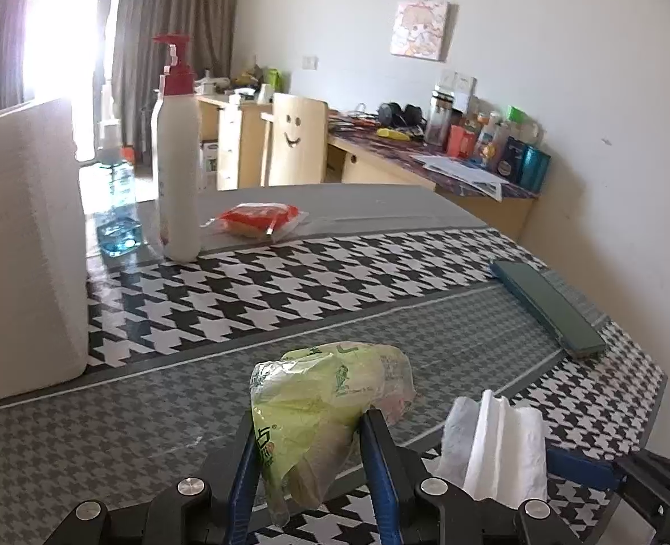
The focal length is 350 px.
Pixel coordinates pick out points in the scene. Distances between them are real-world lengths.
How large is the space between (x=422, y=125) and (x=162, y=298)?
1.283m

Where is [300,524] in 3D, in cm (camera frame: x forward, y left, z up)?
(12.9, 1.4, -11.3)

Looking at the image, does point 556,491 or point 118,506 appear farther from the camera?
point 556,491

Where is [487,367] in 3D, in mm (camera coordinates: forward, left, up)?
(246, -119, -69)

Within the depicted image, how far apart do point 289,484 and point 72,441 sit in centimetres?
13.7

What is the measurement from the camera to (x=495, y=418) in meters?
0.187

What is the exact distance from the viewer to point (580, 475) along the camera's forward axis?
0.149 metres

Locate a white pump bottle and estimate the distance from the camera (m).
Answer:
(177, 160), 0.248 m

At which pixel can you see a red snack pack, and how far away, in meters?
[257, 218], 0.340 meters

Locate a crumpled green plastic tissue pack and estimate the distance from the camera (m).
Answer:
(325,395), 0.105 m

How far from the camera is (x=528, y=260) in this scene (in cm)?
46.3

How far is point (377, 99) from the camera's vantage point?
62.84 inches

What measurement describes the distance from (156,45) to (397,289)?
3.639 meters

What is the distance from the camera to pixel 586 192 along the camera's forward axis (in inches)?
35.11

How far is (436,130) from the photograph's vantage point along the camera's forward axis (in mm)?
1162

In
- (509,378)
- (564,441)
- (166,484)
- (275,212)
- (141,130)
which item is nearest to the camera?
(166,484)

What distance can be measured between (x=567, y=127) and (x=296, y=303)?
3.722 ft

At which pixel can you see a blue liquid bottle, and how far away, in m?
[117,212], 0.275 m

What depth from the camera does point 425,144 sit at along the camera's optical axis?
1.197m

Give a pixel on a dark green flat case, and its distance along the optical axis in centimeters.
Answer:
[551,306], 32.8 centimeters

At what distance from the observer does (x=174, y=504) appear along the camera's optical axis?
6.0cm

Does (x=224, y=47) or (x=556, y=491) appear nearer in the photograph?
(x=556, y=491)
